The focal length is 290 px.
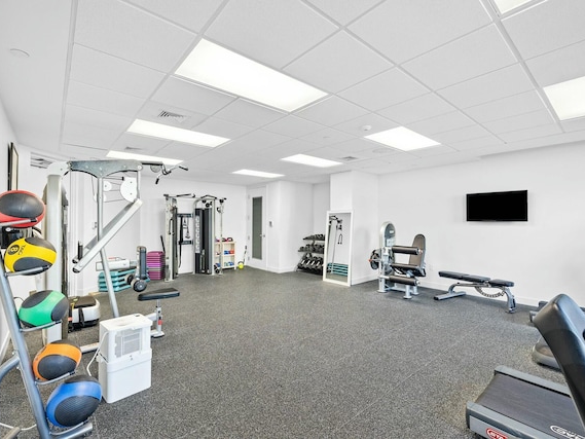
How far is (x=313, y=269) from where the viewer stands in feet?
25.9

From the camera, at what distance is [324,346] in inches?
125

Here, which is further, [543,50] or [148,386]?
[148,386]

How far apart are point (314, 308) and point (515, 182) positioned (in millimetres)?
4112

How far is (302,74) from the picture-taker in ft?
7.76

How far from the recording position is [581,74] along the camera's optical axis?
2319mm

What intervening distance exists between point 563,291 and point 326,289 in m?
3.91

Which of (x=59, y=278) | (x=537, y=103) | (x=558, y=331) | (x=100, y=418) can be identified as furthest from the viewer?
(x=537, y=103)

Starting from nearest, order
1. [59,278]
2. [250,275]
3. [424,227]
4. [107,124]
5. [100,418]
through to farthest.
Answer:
[100,418], [59,278], [107,124], [424,227], [250,275]

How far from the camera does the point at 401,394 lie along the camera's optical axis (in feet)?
7.57

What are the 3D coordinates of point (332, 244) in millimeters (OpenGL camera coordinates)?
(1111, -678, -7841)

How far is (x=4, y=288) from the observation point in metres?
1.56

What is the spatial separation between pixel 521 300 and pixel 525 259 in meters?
0.71

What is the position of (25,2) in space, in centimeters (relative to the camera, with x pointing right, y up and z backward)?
(-148, 120, -162)

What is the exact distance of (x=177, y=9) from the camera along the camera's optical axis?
167 centimetres

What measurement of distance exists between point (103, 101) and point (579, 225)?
6490 millimetres

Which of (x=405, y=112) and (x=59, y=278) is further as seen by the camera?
(x=405, y=112)

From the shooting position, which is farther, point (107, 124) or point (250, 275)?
point (250, 275)

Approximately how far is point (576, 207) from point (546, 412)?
12.9 feet

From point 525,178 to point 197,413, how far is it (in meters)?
5.78

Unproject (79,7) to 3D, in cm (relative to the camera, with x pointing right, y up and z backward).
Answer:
(-120, 120, -166)

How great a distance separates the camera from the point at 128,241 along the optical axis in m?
6.90

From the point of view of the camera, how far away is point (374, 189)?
23.2 ft
